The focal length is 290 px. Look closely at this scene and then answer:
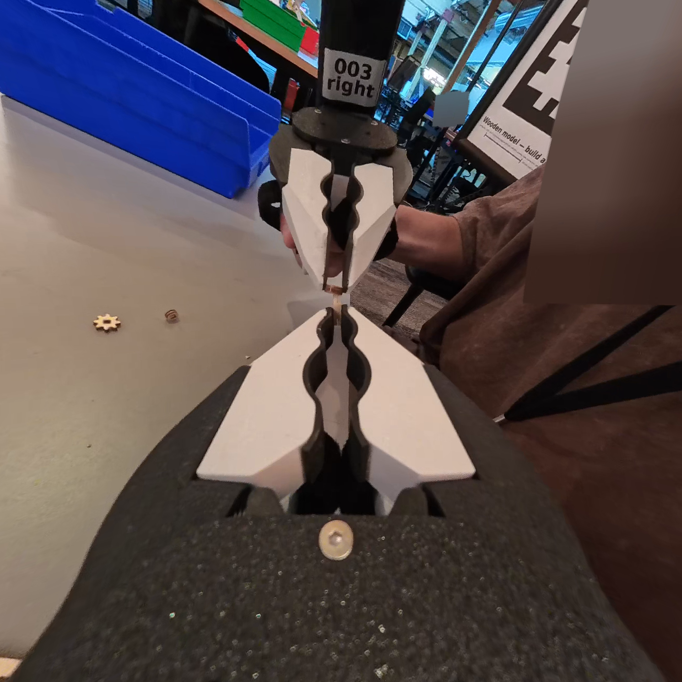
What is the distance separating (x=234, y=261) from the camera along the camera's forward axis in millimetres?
319

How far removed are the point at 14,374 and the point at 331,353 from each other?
21.9 cm

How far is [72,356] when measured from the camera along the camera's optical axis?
0.605ft

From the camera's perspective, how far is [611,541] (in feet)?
0.488

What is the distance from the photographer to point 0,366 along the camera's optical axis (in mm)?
165

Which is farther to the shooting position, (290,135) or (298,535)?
(290,135)

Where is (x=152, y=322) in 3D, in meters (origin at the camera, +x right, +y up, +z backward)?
(-0.149, 0.014, -0.226)

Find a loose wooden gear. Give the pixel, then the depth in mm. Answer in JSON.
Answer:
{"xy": [106, 323], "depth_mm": 208}

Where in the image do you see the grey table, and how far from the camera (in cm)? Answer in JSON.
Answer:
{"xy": [111, 387], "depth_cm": 18.3}

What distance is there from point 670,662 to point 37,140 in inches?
24.23

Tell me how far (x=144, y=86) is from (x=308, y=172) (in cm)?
30.6

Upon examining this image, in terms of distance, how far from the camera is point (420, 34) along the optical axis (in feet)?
15.552

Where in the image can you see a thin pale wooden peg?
[336,306]

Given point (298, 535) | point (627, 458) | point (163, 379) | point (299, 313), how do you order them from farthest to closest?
point (299, 313)
point (163, 379)
point (627, 458)
point (298, 535)

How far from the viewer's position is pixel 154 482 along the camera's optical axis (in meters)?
0.062

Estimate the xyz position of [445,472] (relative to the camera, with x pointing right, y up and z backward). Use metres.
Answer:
(0.023, -0.030, -0.064)

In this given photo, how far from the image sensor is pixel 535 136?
47.2 centimetres

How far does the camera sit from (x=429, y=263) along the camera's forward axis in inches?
15.44

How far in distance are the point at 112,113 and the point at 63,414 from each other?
1.216 feet

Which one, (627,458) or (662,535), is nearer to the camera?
(662,535)

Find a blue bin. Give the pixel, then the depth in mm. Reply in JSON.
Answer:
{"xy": [129, 92], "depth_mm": 318}

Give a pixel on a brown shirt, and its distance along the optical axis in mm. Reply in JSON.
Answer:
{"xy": [553, 369], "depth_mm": 220}
